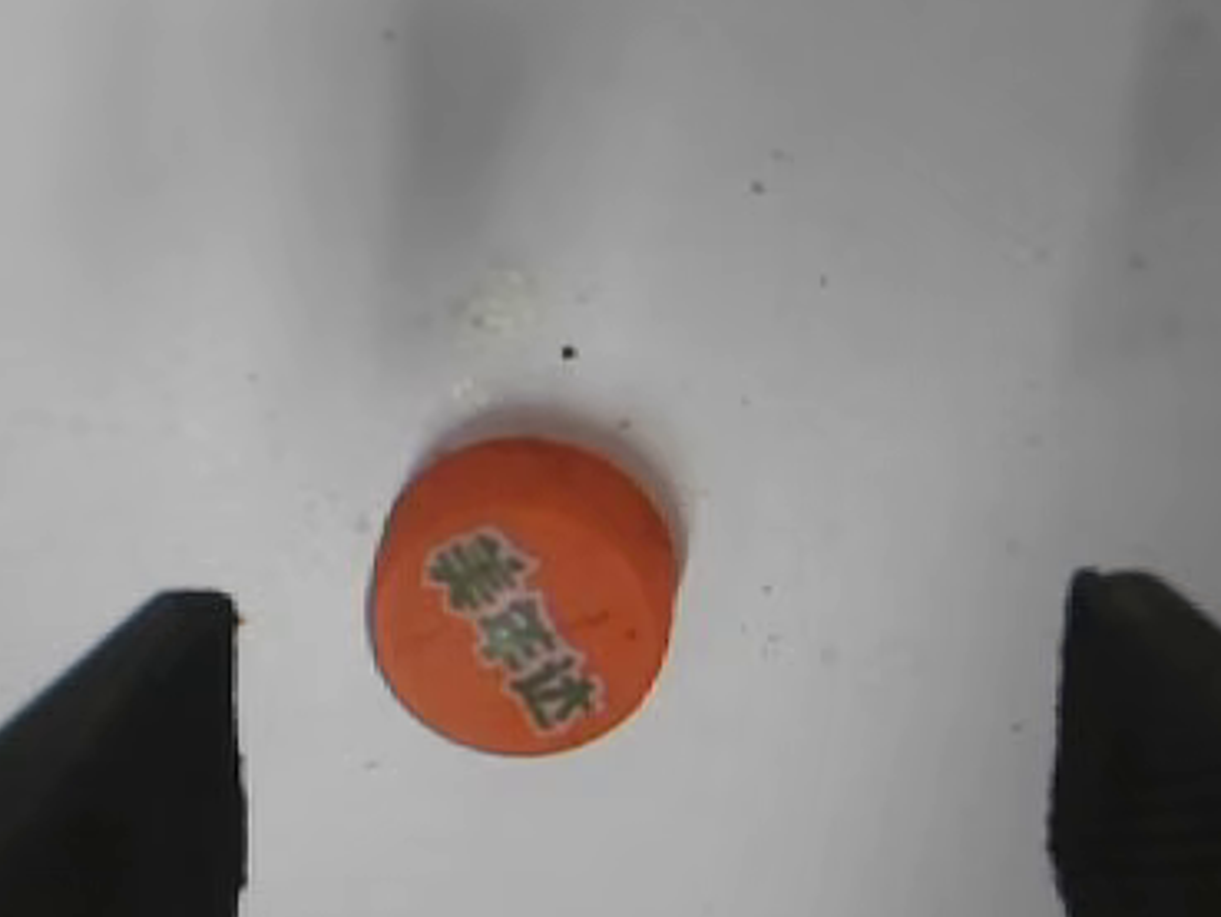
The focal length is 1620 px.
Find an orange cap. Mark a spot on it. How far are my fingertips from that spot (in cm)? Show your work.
Where the fingertips would meet: at (654, 705), depth: about 12.1 cm
Orange cap: at (524, 567), depth: about 14.1 cm
Ahead = object depth - fingertip depth = 14.1 - 12.1 = 2.0 cm
Right of the fingertips: about -1.1 cm
Down from the fingertips: about -0.8 cm
Total distance = sqrt(ahead^2 + right^2 + down^2) = sqrt(2.0^2 + (-1.1)^2 + (-0.8)^2) = 2.4 cm
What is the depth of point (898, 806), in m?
0.16
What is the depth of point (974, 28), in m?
0.13
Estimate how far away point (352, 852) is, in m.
0.17
